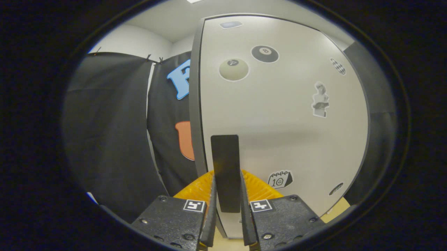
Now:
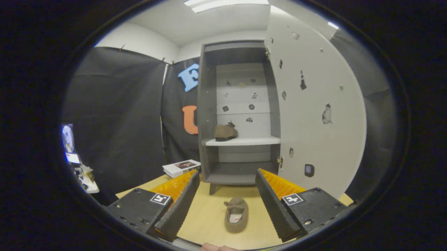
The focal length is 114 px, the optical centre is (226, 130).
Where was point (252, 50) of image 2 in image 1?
hidden
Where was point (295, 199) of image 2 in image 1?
on the gripper
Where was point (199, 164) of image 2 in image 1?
hidden
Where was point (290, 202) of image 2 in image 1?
on the gripper
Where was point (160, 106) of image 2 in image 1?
[146, 119]
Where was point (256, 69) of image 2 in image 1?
hidden
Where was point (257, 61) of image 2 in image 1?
hidden
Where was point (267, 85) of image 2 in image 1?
hidden
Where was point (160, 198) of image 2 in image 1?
on the gripper
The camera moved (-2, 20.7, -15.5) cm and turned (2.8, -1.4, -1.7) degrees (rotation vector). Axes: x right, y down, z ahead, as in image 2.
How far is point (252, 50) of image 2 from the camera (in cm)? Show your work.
In image 1: hidden, so can't triangulate
Depth by eye: about 51.2 cm
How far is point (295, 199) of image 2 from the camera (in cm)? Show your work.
In image 1: it moves with the camera, so can't triangulate
Depth by eye: about 6.3 cm
